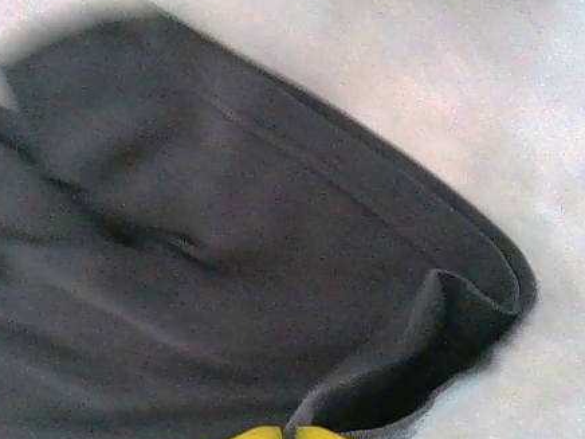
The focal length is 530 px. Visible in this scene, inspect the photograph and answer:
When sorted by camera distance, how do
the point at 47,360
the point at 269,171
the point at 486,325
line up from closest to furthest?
the point at 486,325, the point at 269,171, the point at 47,360

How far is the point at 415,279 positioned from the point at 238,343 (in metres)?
0.087

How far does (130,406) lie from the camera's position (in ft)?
0.850

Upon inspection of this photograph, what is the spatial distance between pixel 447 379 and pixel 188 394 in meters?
0.123

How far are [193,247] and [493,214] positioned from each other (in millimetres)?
136

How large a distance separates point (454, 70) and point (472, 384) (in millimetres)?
135

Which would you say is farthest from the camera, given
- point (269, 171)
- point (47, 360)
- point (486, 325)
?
point (47, 360)

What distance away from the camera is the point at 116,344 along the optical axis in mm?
261

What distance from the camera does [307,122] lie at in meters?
0.239

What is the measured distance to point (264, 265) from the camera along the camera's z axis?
0.245 meters

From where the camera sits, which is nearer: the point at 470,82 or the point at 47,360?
the point at 470,82

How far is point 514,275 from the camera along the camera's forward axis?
0.710ft

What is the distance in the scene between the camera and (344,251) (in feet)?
0.772

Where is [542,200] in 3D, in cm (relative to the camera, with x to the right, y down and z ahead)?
(10.1, -0.7, 21.5)

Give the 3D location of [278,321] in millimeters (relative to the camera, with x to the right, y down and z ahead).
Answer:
(-7, 47, 242)

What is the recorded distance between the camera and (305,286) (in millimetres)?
240

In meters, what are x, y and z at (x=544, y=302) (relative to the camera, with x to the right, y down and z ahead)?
(0.104, 0.035, 0.217)

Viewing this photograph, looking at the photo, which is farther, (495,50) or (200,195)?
(200,195)

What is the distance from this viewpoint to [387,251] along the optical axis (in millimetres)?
230

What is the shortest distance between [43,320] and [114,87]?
12.7 centimetres

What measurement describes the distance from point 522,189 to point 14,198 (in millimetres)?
252

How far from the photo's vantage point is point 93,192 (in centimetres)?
26.8

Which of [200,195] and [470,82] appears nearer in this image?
[470,82]
